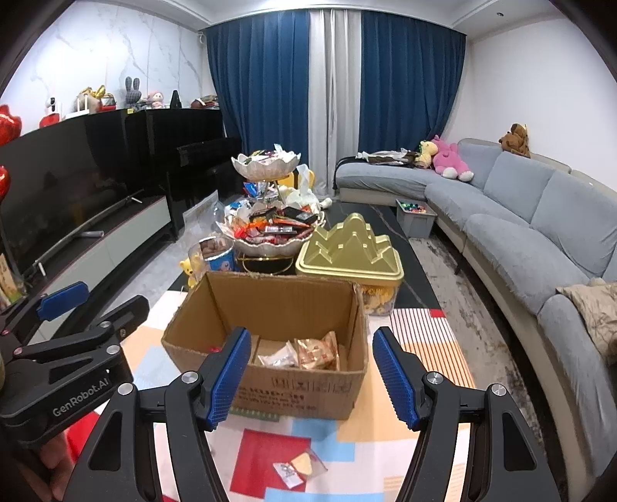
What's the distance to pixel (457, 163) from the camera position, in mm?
1808
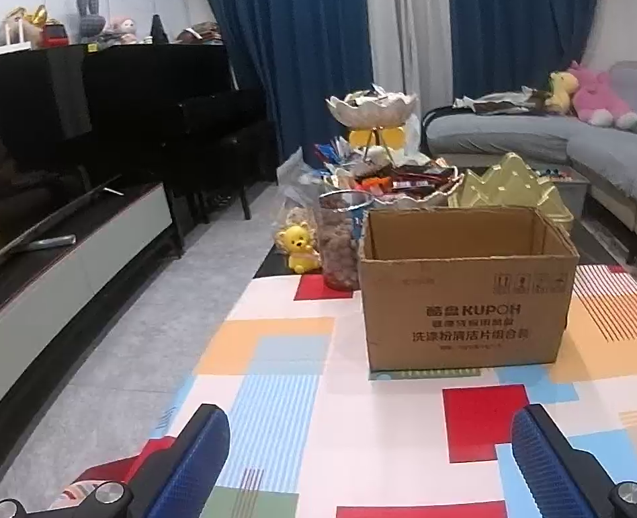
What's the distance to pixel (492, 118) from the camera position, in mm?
2035
